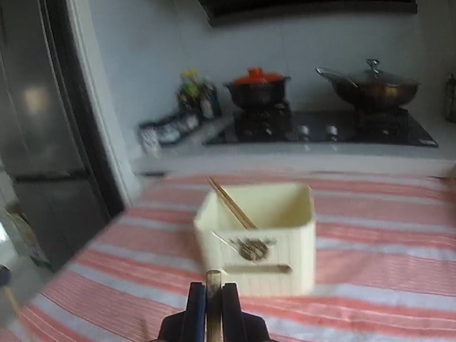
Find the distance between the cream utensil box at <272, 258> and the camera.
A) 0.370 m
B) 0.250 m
A)
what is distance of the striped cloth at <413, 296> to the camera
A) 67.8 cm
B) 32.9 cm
B)
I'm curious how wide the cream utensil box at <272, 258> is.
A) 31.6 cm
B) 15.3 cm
B)
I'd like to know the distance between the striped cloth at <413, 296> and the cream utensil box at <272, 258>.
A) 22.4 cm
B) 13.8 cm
A)
